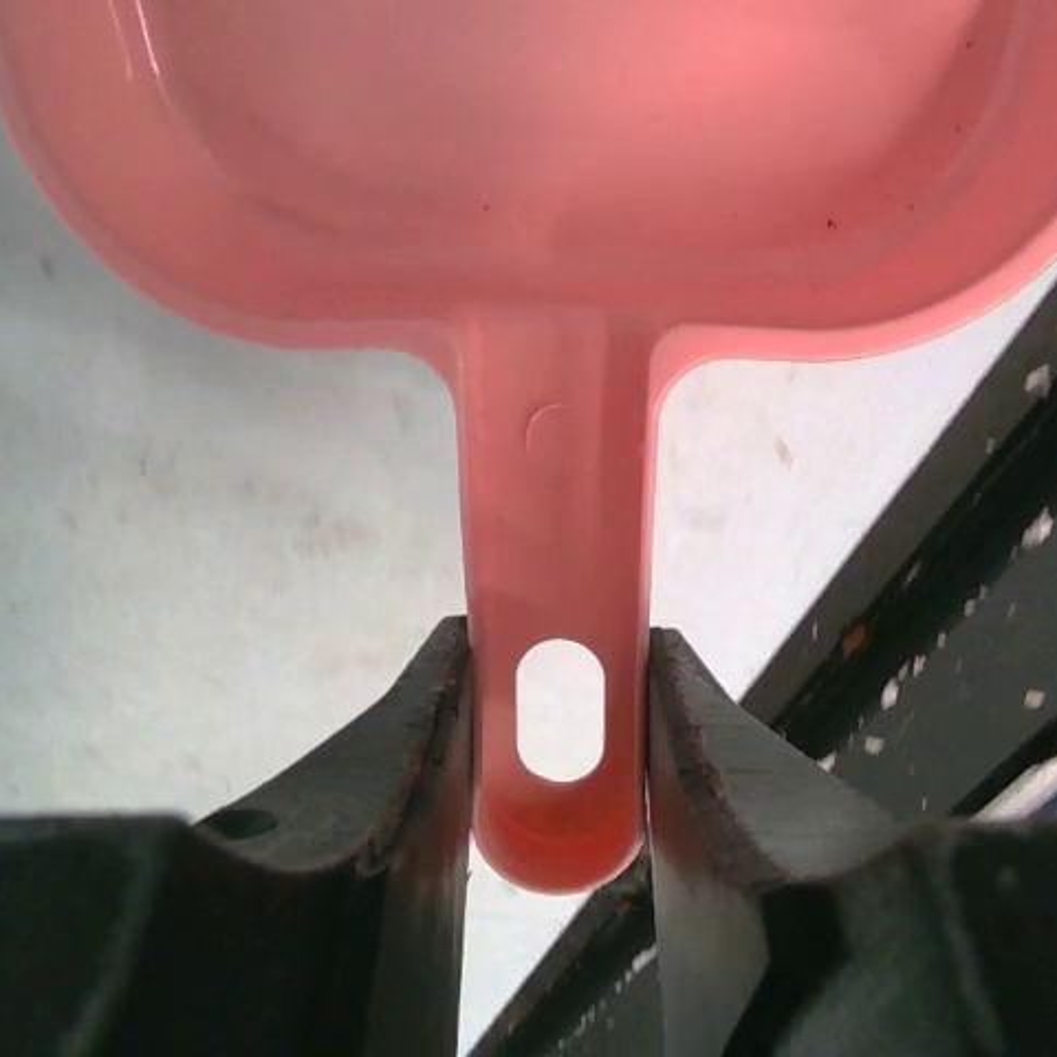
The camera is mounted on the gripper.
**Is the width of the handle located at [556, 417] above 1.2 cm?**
yep

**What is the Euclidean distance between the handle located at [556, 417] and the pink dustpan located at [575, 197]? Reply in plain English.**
4 cm or so.

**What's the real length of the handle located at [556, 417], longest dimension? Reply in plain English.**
Roughly 8 cm at its longest.

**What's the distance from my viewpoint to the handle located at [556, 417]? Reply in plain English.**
That's 12 cm.

